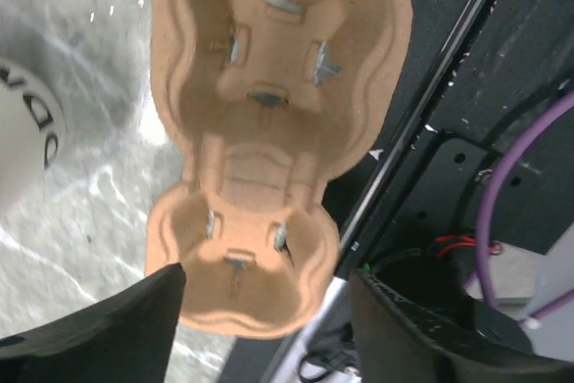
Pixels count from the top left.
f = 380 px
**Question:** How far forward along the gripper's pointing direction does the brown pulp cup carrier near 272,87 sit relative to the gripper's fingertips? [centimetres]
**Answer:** around 10.9 centimeters

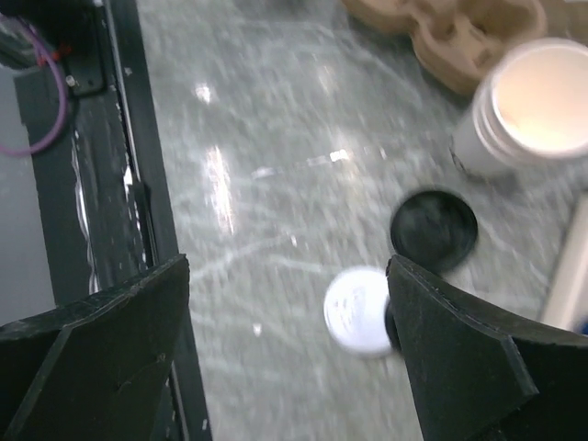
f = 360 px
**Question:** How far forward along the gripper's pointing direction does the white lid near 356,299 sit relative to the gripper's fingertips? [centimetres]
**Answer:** around 9.6 centimeters

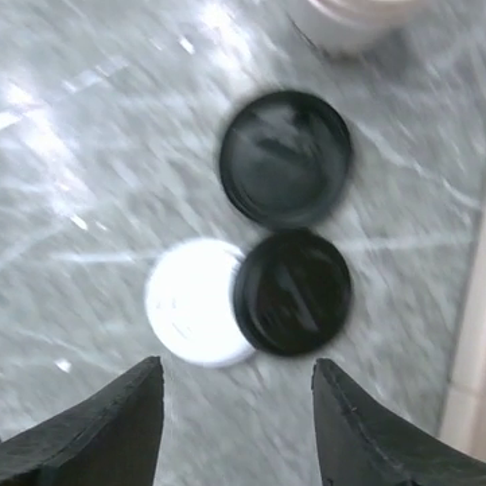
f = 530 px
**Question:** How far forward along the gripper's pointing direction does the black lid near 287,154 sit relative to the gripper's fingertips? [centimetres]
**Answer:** around 23.1 centimeters

